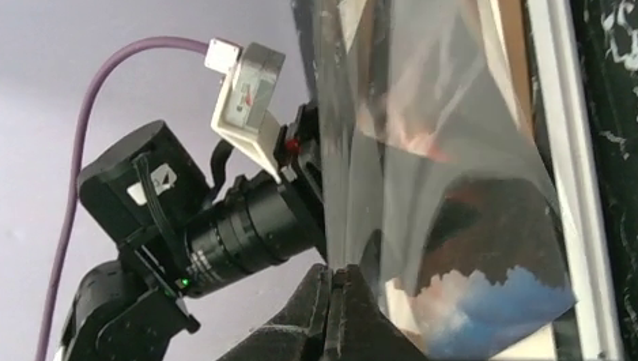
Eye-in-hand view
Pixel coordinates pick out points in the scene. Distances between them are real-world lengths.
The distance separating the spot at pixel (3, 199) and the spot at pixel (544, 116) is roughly 0.666 m.
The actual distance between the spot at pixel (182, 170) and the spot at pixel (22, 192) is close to 0.492 m.
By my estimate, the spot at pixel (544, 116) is 0.419 m from the camera.
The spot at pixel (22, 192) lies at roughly 0.779 m from the camera.
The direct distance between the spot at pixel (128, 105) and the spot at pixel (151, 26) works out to 0.117 m.
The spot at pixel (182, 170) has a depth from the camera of 0.383 m.
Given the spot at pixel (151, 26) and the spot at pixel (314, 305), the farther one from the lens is the spot at pixel (151, 26).
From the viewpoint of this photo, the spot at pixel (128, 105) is 0.829 m away.
